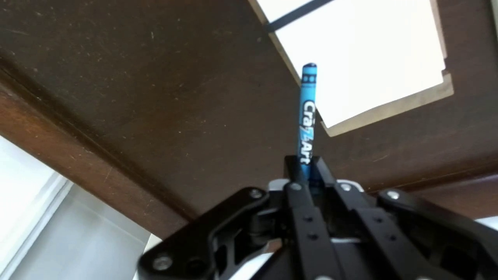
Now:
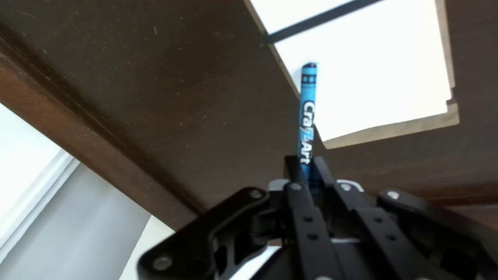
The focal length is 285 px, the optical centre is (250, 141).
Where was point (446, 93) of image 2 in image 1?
[440, 64]
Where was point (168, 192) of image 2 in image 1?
[169, 208]
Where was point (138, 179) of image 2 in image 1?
[137, 197]
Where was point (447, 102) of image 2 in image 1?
[442, 72]
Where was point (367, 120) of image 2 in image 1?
[368, 100]
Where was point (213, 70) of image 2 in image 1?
[212, 70]
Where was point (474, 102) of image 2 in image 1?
[463, 74]
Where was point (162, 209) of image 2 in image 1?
[163, 226]
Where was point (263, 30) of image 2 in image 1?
[264, 20]
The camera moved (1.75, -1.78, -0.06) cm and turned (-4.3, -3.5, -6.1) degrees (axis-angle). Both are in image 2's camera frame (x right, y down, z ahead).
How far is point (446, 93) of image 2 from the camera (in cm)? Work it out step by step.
Same point in image 1: (440, 64)
Lens distortion: small
With the camera's turn undone = (440, 64) rotated by (4.3, 3.5, 6.1) degrees = (480, 60)
Shift in x = 480 - 446 = 34 px
Pixels from centre = 480 - 250 = 230 px
Depth = (focal length * move right - pixels from centre * move ahead) / shift = (285 * 1.75 - 230 * (-0.06)) / 34 = (498.75 - (-13.8)) / 34 = 512.55 / 34 = 15.1 cm
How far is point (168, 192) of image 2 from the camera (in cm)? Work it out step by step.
Same point in image 1: (169, 208)
Lens distortion: small
With the camera's turn undone = (169, 208) rotated by (4.3, 3.5, 6.1) degrees = (183, 177)
Shift in x = 183 - 168 = 15 px
Pixels from centre = 183 - 250 = -67 px
Depth = (focal length * move right - pixels from centre * move ahead) / shift = (285 * 1.75 - (-67) * (-0.06)) / 15 = (498.75 - 4.02) / 15 = 494.73 / 15 = 33.0 cm
